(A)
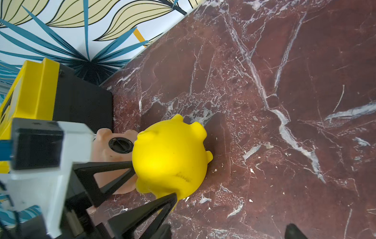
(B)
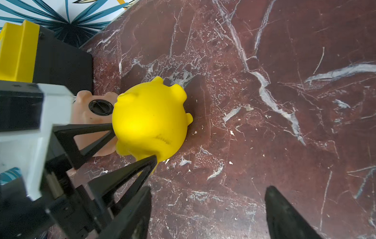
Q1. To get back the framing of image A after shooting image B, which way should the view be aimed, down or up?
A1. up

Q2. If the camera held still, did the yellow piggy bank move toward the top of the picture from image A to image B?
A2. yes

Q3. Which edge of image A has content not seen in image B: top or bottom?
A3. top

